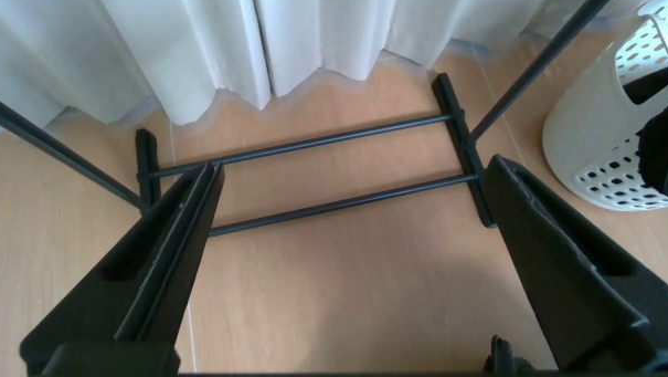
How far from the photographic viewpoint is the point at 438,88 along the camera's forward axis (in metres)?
0.934

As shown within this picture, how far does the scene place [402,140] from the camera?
2.955 ft

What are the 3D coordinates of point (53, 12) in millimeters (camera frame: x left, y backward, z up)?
(454, -569, 284)

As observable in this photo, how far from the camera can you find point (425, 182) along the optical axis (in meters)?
0.849

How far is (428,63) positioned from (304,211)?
0.498 meters

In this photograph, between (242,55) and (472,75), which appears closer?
(242,55)

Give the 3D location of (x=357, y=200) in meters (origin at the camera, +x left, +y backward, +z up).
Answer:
(-0.051, -0.829, -0.026)

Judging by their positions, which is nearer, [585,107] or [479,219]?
[585,107]

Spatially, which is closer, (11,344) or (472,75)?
(11,344)

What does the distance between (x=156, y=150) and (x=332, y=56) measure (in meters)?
0.481

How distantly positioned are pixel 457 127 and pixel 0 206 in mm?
1089

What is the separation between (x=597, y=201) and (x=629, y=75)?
0.318m

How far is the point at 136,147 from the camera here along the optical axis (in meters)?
0.836

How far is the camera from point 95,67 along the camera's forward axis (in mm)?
693

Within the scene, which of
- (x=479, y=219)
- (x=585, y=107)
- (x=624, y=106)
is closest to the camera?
(x=624, y=106)

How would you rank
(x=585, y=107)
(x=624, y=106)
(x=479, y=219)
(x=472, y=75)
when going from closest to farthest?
(x=624, y=106)
(x=585, y=107)
(x=479, y=219)
(x=472, y=75)

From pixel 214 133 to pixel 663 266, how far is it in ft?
3.541

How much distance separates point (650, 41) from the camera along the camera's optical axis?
1.871ft

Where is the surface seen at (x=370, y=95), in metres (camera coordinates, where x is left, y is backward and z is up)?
(-0.093, -0.944, 0.243)

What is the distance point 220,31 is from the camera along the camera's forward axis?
68.0 centimetres

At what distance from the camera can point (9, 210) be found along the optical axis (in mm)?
806

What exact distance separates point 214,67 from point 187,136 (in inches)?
7.42

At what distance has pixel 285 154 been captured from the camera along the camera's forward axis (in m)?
0.878
